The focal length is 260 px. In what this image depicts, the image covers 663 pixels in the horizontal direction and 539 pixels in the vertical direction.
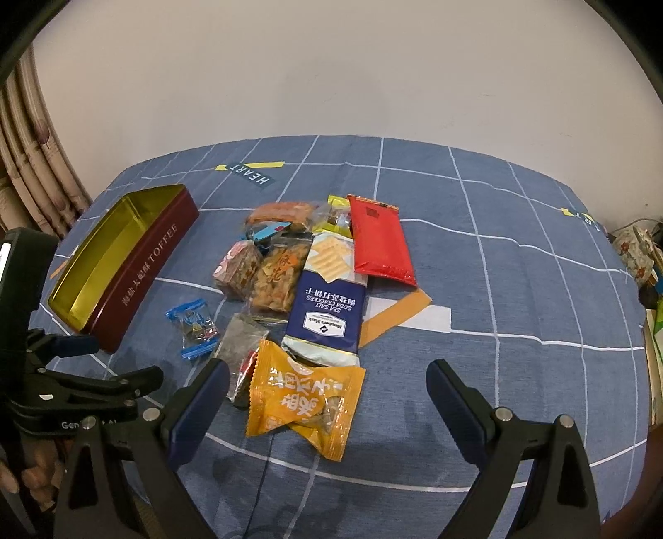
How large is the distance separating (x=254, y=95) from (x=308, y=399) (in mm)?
531

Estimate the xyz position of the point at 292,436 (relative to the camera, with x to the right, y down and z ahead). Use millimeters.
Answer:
(-25, 106, 158)

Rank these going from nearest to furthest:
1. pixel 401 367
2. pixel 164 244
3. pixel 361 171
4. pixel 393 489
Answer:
pixel 393 489 < pixel 401 367 < pixel 164 244 < pixel 361 171

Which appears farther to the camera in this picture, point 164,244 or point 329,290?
point 164,244

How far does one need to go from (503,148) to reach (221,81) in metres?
0.576

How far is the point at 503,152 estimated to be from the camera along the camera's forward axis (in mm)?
352

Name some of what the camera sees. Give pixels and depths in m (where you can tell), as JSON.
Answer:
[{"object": "orange pack", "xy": [302, 403], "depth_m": 0.150}, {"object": "open dark red toffee tin", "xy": [145, 266], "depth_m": 0.243}, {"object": "curtain", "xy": [32, 166]}, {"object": "red pack", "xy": [380, 240], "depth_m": 0.228}, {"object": "blue-ended candy", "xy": [193, 327], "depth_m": 0.195}, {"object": "navy cracker pack", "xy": [326, 307], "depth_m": 0.192}]

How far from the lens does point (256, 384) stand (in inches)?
6.19

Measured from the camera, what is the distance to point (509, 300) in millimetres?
201

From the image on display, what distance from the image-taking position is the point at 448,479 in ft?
0.409

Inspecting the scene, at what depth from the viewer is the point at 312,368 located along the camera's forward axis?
0.162 m

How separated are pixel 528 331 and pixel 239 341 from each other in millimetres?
250

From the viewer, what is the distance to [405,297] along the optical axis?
0.216 m

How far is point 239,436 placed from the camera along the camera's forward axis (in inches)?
6.19

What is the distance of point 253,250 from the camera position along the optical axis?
0.229m

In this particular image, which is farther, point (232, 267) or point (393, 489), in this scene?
point (232, 267)

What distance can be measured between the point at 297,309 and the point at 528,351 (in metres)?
0.205

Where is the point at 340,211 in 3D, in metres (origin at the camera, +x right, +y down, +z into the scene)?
(0.014, -0.078, 0.256)
